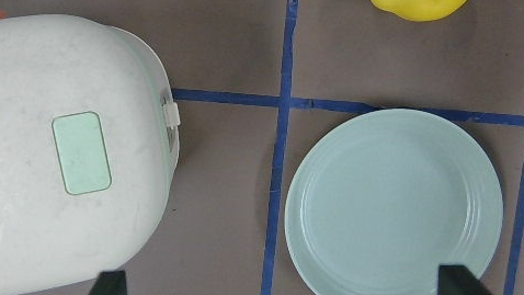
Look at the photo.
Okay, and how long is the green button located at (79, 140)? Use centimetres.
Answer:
About 4.5 cm.
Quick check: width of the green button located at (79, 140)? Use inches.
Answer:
Best guess: 1.0 in.
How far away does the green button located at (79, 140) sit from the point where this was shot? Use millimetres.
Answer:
Depth: 283 mm.
